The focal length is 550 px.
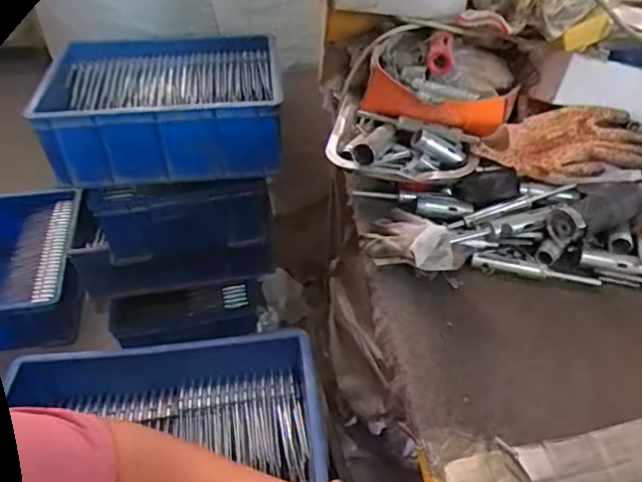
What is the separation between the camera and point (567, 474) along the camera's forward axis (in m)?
0.447

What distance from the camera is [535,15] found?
677 mm

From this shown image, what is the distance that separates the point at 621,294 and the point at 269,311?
0.781 metres

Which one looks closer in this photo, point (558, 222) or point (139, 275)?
point (558, 222)

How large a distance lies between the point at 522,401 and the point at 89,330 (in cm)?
101.0

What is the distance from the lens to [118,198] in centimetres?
93.6

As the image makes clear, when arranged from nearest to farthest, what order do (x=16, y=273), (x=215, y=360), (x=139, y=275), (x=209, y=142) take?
1. (x=215, y=360)
2. (x=209, y=142)
3. (x=139, y=275)
4. (x=16, y=273)

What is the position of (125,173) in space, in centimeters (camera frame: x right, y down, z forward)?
(-32.5, -11.2, 92.3)

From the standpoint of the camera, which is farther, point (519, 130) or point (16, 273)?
point (16, 273)

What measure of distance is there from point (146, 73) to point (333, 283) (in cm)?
53.0

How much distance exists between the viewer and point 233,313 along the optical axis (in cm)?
116.0

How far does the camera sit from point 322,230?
61.88 inches

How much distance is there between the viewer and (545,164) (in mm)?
674

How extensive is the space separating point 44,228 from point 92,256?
383 millimetres

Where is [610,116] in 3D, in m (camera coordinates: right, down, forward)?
(0.352, -0.152, 0.673)

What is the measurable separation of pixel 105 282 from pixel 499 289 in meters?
0.787

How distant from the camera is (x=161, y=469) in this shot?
1.289ft

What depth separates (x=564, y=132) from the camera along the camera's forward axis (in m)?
0.688

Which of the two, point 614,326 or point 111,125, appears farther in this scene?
point 111,125

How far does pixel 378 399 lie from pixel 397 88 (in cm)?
55.3

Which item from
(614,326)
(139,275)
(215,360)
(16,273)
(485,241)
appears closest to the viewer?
(614,326)

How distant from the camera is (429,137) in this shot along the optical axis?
0.659 m

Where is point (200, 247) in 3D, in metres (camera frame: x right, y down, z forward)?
(-0.225, 0.012, 1.034)
